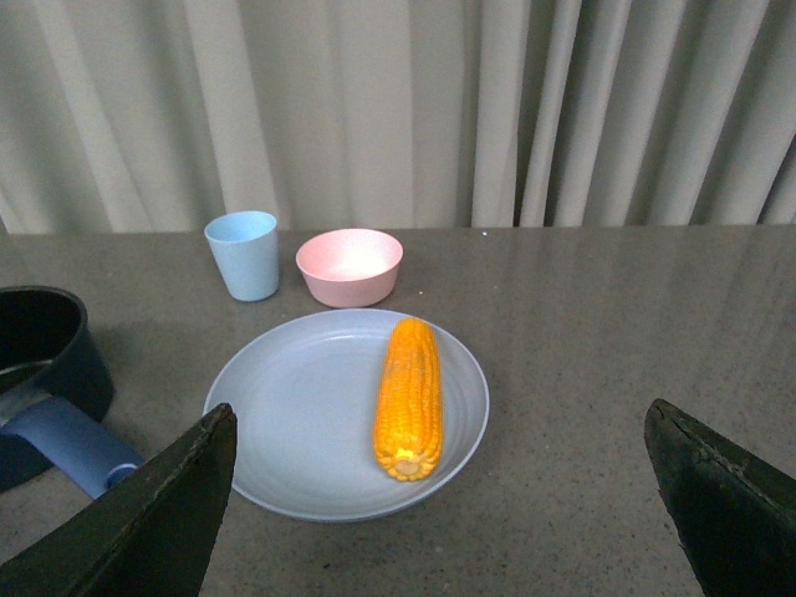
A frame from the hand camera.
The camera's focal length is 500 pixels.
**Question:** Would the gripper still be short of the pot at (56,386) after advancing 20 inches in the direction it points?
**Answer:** no

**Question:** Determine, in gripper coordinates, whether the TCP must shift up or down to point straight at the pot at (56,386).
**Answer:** down

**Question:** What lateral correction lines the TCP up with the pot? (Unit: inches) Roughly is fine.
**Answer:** 10 to the left

